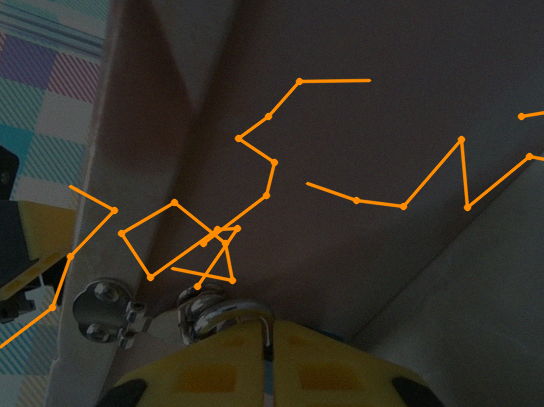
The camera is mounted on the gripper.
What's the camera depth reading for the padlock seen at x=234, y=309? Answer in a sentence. The depth is 92 millimeters.
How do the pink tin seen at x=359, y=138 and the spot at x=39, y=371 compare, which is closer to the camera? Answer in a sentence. Pretty sure it's the pink tin seen at x=359, y=138.
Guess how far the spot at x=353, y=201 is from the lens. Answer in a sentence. It's roughly 84 millimeters from the lens.
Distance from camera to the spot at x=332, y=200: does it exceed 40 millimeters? Yes.
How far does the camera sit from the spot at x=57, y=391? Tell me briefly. Roughly 120 millimeters.
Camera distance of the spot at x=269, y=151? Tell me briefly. Close to 73 millimeters.
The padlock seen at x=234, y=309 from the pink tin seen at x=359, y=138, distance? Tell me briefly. approx 52 millimeters
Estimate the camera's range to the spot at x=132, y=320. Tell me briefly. Depth: 92 millimeters.
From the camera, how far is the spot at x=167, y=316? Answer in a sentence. I'd say 94 millimeters.
